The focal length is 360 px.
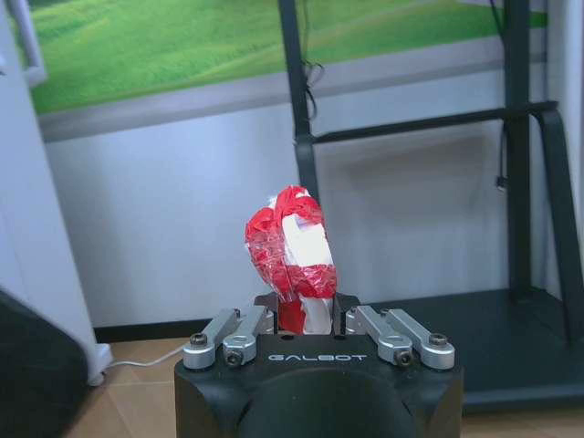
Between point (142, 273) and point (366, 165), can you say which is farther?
point (142, 273)

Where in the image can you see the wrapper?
(289, 247)

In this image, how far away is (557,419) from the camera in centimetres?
67.9

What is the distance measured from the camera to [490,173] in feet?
3.258

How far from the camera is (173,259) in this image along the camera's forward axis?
1.144m

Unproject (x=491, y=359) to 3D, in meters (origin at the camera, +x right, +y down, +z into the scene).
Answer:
(0.426, 0.289, 0.738)

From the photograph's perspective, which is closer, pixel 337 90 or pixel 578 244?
pixel 578 244

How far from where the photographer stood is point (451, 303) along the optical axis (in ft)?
3.259

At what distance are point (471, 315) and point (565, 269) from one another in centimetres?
25.1

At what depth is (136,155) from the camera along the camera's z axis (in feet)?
3.545

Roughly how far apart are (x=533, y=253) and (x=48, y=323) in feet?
4.090

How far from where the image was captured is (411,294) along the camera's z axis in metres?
1.087

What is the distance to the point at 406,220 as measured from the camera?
3.426ft

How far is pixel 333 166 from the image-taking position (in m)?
1.032

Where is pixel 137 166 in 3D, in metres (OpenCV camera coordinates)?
(-0.457, -0.169, 1.087)

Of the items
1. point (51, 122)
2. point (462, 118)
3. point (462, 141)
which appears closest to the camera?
point (462, 118)

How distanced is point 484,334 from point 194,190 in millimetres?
865

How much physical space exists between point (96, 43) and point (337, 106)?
2.348 ft
